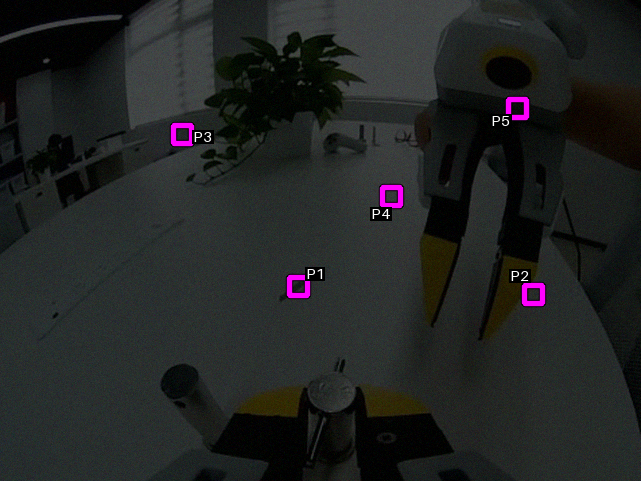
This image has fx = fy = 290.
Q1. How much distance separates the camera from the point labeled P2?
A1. Approx. 22.8 cm.

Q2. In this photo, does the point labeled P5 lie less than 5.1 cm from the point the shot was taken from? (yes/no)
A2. No.

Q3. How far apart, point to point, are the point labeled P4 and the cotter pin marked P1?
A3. Approx. 27.5 cm.

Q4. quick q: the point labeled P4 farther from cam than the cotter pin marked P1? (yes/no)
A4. Yes.

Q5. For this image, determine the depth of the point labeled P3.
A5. Approx. 279.9 cm.

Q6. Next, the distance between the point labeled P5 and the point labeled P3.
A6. Approx. 336.6 cm.

